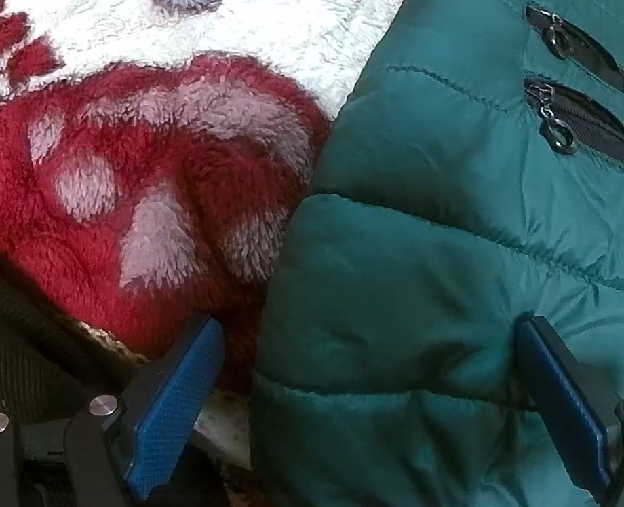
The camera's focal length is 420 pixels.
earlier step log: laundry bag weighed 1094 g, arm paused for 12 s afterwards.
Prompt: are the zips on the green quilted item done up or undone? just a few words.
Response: the lower one looks zipped up

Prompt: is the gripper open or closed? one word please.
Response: open

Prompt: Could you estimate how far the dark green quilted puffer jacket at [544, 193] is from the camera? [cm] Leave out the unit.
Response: 10.0

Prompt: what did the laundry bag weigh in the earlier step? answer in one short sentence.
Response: the laundry bag weighed 1094 g.

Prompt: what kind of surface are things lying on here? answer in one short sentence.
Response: they're lying on a fluffy red, white and pink blanket.

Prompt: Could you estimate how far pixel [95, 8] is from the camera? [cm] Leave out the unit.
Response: 12.1

